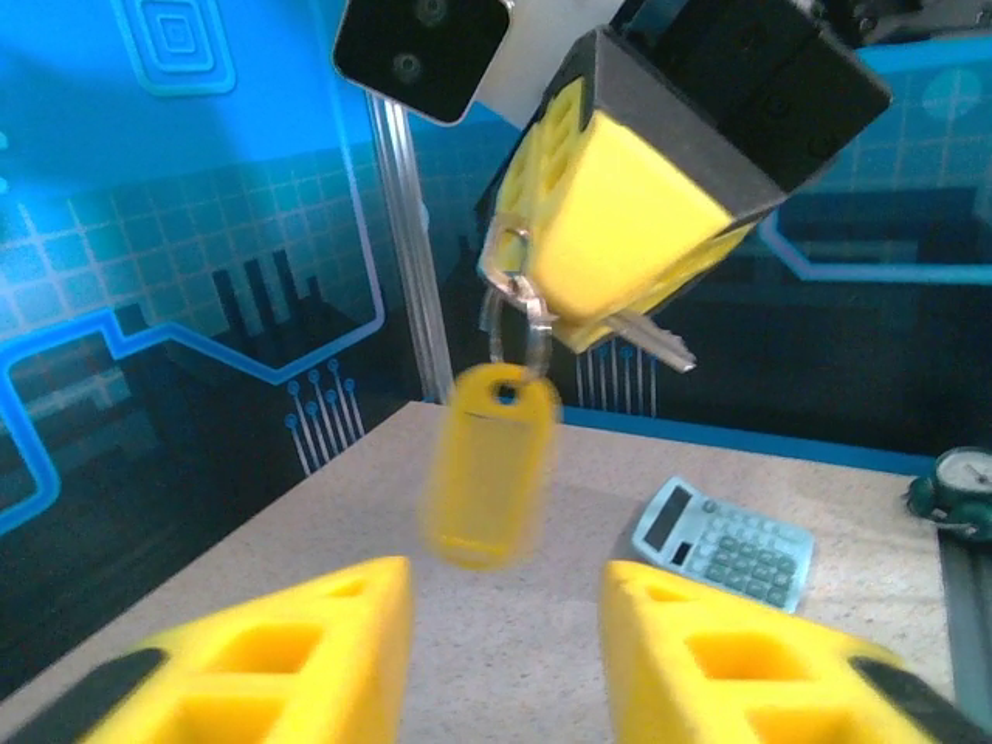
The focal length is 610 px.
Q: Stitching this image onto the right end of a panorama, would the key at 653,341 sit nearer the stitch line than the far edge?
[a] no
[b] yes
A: [a]
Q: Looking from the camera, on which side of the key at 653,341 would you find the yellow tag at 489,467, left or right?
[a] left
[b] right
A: [a]
